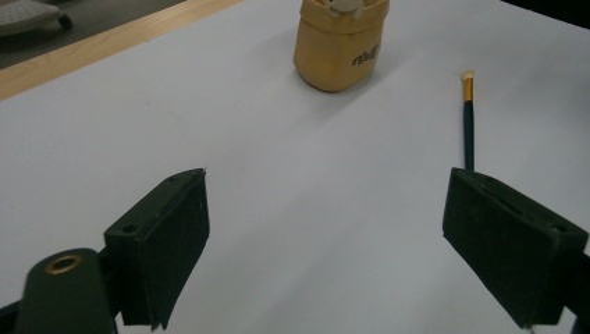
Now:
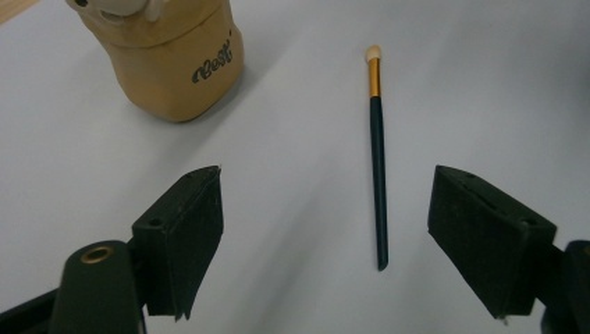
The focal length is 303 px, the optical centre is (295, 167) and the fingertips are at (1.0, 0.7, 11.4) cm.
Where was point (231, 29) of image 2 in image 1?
[380, 38]
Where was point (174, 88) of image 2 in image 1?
[340, 65]
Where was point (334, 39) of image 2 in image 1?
[439, 62]
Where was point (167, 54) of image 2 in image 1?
[349, 41]
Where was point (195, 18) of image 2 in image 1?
[371, 24]
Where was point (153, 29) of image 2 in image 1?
[351, 24]
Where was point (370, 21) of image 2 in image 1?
[467, 55]
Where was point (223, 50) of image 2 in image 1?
[374, 49]
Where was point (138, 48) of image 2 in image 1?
[336, 33]
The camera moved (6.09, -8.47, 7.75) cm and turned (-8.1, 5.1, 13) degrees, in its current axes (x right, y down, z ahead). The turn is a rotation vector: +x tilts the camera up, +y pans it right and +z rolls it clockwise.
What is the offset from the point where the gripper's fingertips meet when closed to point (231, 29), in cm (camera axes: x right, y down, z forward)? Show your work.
Match in image 1: (380, 38)
Lens distortion: small
With the camera's turn undone = (380, 38) rotated by (8.1, -5.1, -13) degrees = (319, -27)
Parallax in x = 319 - 231 = 88 px
Pixels from centre = 319 - 295 = 24 px
Depth = (focal length · move right - pixels from centre · move ahead) / parallax = (303 · 6.09 - 24 · 7.75) / 88 = (1845.27 - 186) / 88 = 1659.27 / 88 = 18.9 cm
Right of the camera = (x - centre x) · depth / focal length = (231 - 295) · 18.9 / 303 = -4.0 cm
Down from the camera = (y - centre y) · depth / focal length = (29 - 167) · 18.9 / 303 = -8.6 cm
Offset = (right, down, depth) - fingertips = (-4.0, -8.6, 18.9) - (1.0, 0.7, 11.4) = (-5.0, -9.3, 7.5) cm
Between the fingers? no
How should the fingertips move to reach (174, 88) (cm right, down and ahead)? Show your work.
Match in image 1: (340, 65)
Lens distortion: small
With the camera's turn undone = (340, 65) rotated by (8.1, -5.1, -13) degrees = (284, 11)
Parallax in x = 284 - 174 = 110 px
Pixels from centre = 284 - 295 = -11 px
Depth = (focal length · move right - pixels from centre · move ahead) / parallax = (303 · 6.09 - (-11) · 7.75) / 110 = (1845.27 - (-85.25)) / 110 = 1930.52 / 110 = 17.6 cm
Right of the camera = (x - centre x) · depth / focal length = (174 - 295) · 17.6 / 303 = -7.0 cm
Down from the camera = (y - centre y) · depth / focal length = (88 - 167) · 17.6 / 303 = -4.6 cm
Offset = (right, down, depth) - fingertips = (-7.0, -4.6, 17.6) - (1.0, 0.7, 11.4) = (-8.0, -5.3, 6.2) cm
Between the fingers? no
